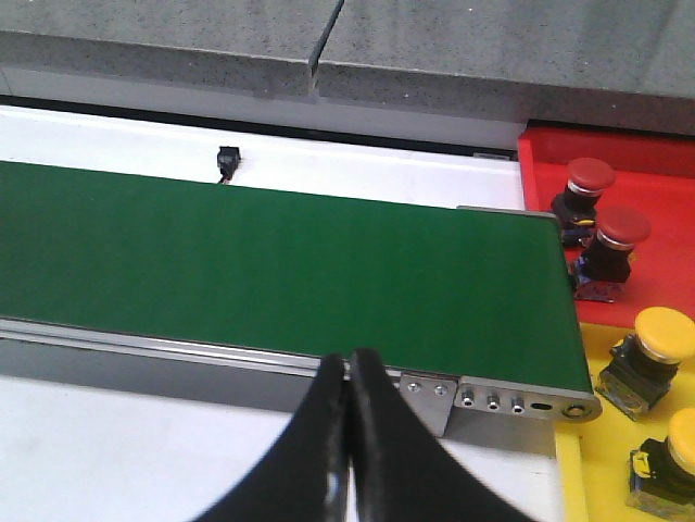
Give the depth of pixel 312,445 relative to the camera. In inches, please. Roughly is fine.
3 inches.

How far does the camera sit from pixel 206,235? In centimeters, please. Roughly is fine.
39 centimeters.

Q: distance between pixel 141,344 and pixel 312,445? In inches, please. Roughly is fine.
11 inches.

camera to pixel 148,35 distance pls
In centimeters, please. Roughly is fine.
55 centimeters.

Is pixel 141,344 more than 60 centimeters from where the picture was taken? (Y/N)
N.

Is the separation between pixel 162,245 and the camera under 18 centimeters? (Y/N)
N.

